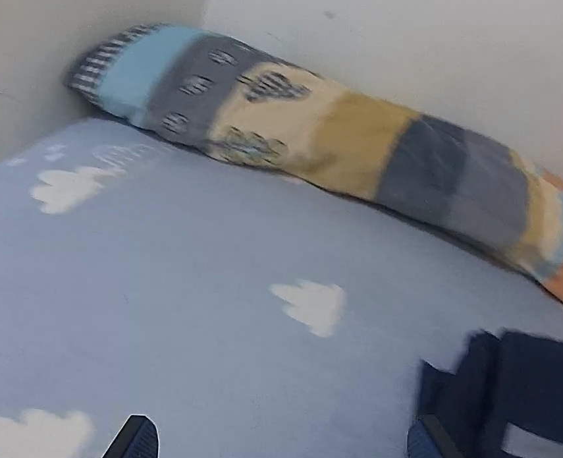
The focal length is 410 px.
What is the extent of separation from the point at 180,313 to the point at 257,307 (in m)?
0.08

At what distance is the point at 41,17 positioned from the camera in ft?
1.89

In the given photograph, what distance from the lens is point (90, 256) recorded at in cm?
40.7

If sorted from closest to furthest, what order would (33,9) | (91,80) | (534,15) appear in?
(33,9), (91,80), (534,15)

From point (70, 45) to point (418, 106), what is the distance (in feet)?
2.75

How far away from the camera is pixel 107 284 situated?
37.6 cm

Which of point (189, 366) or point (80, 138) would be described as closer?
point (189, 366)

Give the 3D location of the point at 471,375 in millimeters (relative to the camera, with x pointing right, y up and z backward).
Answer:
(163, -119, -301)

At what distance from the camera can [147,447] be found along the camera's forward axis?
93mm

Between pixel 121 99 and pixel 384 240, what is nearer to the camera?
pixel 384 240

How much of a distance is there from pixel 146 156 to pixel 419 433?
62.6cm

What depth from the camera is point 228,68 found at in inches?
25.73

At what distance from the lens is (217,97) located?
0.63 meters

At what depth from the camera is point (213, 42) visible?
0.69m

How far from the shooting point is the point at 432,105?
990 mm

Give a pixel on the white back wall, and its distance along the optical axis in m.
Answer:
(485, 4), 0.814 m

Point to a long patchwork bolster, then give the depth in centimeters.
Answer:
(419, 169), 56.0 centimeters

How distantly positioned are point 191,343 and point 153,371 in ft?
0.15

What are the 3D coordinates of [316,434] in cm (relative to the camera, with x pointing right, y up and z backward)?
(2.7, -15.6, -27.9)
